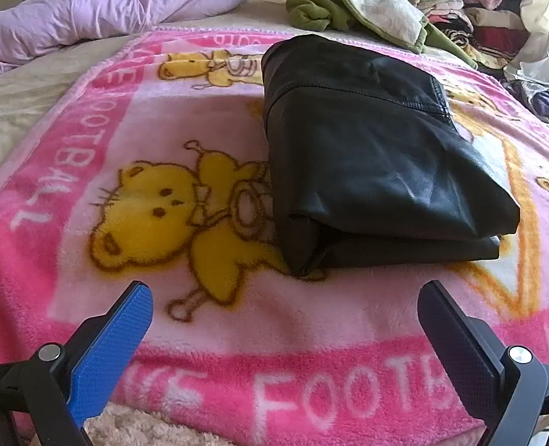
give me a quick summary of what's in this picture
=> A folded black leather-like item sits on a pink blanket with yellow cartoon animals, with gripper fingers at the bottom edges and more fabric piled in the background.
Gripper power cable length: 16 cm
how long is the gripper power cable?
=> 16 cm
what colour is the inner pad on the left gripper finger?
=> Blue
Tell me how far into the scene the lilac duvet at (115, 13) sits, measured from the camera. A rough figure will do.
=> 65 cm
